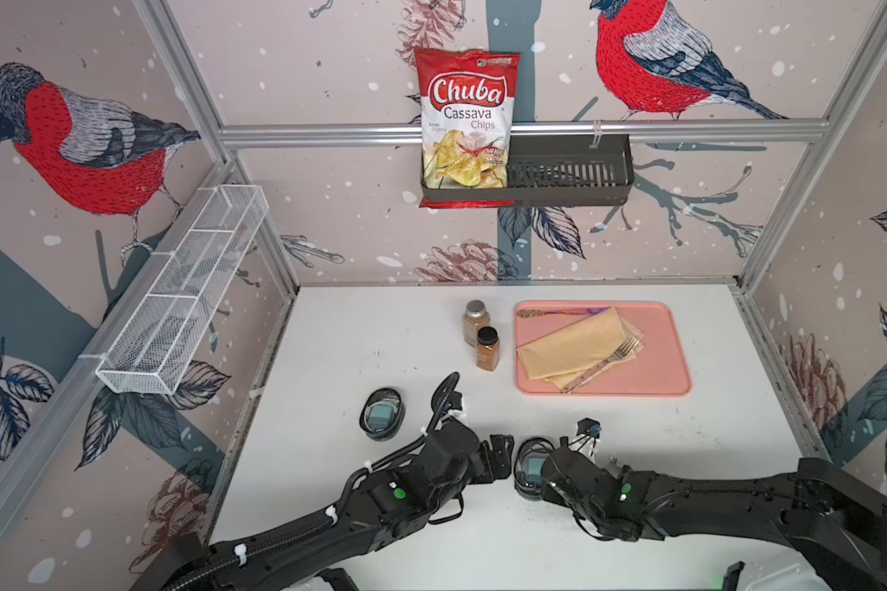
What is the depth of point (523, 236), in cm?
117.2
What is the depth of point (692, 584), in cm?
79.3
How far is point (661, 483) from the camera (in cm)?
61.5
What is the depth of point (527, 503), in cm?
87.3
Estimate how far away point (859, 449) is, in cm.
89.8
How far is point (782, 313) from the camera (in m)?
1.128
